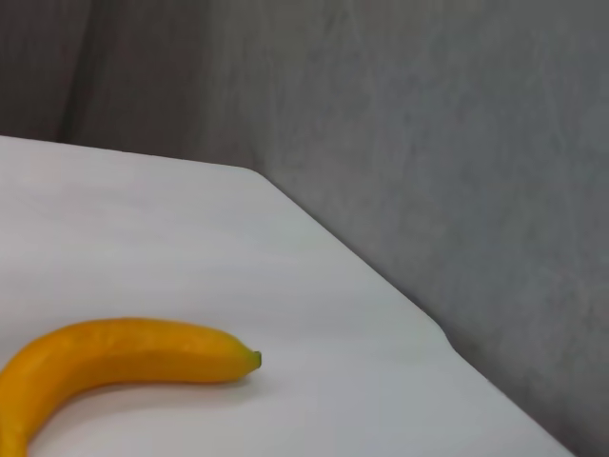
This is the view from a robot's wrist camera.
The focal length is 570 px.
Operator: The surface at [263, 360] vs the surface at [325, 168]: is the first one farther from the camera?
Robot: no
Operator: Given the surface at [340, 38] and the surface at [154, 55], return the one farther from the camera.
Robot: the surface at [154, 55]
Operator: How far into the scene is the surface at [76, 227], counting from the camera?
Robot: approx. 586 mm
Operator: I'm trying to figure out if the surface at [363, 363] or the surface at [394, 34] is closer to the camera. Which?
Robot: the surface at [363, 363]
